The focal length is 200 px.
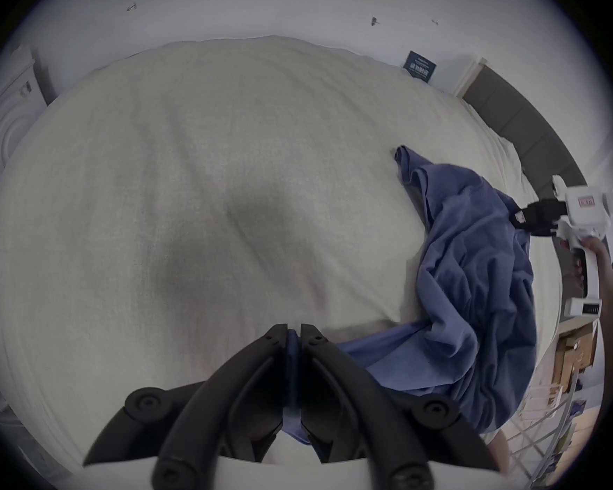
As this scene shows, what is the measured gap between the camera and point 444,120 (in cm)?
35.5

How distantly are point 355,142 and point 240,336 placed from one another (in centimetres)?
22.5

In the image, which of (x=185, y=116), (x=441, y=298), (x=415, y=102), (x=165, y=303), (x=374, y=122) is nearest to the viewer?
(x=165, y=303)

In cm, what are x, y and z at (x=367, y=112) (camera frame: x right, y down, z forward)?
(9.4, -19.9, 24.7)

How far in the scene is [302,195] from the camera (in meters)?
0.16

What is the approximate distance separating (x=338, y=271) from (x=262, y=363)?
9.1 centimetres

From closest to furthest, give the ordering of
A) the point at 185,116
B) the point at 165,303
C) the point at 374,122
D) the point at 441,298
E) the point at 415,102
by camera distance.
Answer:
the point at 165,303 < the point at 441,298 < the point at 185,116 < the point at 374,122 < the point at 415,102

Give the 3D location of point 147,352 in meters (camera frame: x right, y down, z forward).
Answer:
(-0.107, 0.074, 0.091)

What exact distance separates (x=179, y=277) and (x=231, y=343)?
0.06 m

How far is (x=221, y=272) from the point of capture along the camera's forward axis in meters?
0.12

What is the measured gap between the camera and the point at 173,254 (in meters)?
0.12

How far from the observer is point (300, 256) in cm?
14.2

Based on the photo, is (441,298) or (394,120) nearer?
(441,298)

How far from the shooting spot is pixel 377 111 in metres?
0.26

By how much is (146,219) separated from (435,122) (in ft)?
1.73

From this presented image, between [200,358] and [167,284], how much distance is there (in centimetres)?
5.5

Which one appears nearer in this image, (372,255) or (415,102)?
(372,255)

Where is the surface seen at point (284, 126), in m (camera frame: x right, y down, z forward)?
(-0.023, -0.130, 0.192)

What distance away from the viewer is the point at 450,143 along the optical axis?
0.968 feet

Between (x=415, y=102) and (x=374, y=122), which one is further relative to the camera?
(x=415, y=102)

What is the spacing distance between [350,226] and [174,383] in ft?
0.58

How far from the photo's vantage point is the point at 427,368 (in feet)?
0.42

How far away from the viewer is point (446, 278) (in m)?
0.16
